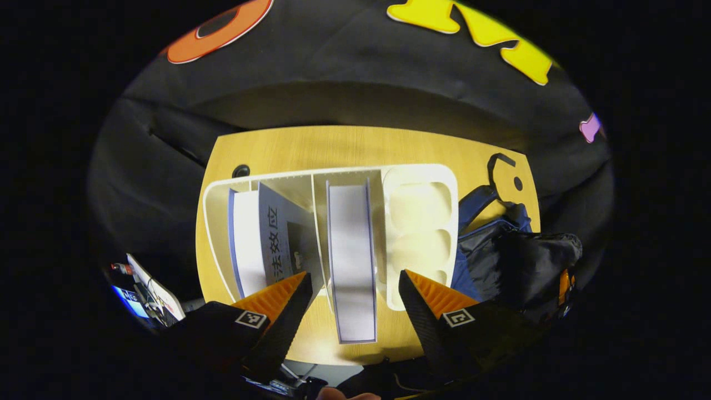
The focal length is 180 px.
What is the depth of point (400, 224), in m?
0.199
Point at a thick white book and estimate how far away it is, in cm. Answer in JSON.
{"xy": [351, 254], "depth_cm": 12.3}
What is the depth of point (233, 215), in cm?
12.1
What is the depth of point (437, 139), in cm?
42.7
